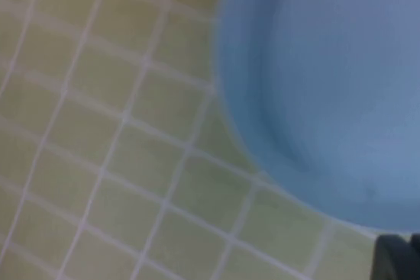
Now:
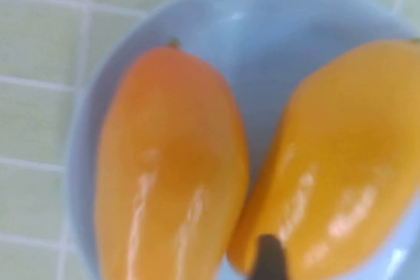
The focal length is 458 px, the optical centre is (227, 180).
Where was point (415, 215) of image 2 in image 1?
out of view
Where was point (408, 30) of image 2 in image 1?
out of view
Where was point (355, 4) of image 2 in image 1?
out of view
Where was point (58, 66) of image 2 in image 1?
out of view
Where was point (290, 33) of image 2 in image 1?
out of view
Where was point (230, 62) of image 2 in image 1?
out of view
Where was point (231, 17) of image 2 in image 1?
out of view
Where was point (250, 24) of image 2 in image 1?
out of view
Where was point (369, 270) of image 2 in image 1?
out of view
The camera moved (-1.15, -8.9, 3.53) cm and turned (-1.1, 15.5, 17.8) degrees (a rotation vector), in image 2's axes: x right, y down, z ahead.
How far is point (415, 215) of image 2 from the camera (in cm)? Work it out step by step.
Same point in image 1: out of view, so can't triangulate
Depth by eye ~ 23.2 cm
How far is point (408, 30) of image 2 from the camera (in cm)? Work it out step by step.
Same point in image 1: out of view, so can't triangulate
Depth by eye ~ 22.1 cm
